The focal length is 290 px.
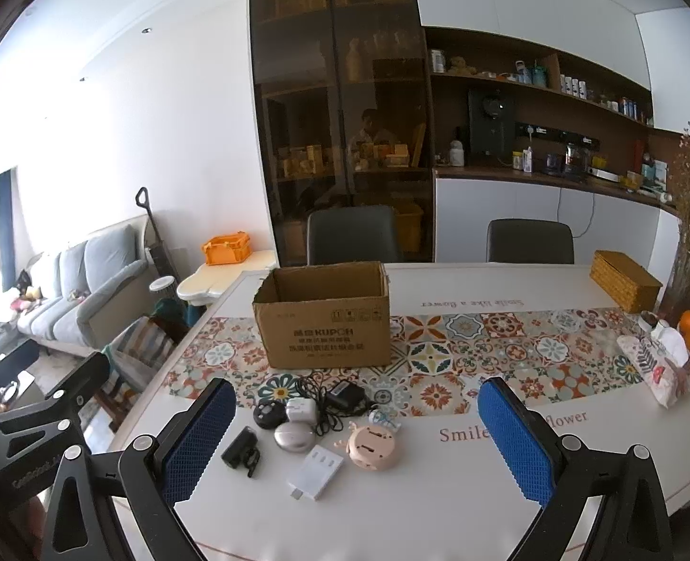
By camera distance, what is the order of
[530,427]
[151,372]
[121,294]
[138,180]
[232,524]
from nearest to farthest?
[530,427] → [232,524] → [151,372] → [121,294] → [138,180]

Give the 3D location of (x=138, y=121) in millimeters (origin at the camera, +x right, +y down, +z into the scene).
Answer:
(-1640, -1277, 1631)

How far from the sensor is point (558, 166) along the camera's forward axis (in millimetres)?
1224

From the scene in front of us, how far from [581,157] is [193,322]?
249.8 centimetres

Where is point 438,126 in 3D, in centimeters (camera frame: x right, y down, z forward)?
(52.1, -88.2, 144.6)

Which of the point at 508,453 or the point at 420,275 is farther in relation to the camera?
the point at 420,275

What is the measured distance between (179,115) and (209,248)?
103.2 cm

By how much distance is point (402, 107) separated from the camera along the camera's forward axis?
124.7 cm

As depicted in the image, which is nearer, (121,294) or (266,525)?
(266,525)

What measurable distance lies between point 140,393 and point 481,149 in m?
1.822

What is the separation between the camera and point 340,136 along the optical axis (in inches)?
52.64

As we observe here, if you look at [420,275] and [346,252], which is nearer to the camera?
[420,275]

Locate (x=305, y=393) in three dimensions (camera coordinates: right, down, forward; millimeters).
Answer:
(-71, 197, 485)

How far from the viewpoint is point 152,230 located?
1.896m

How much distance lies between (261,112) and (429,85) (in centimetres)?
82.7

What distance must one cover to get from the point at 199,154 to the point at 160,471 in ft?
7.039

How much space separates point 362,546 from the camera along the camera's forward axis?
240mm

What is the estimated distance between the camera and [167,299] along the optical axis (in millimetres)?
720

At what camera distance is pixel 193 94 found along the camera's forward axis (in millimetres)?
1540

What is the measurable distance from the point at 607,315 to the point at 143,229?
2.666 m

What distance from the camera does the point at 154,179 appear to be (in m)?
1.834

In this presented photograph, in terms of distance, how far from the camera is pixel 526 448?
0.218ft

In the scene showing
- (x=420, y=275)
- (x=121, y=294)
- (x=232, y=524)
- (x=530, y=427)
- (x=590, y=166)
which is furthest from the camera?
(x=121, y=294)
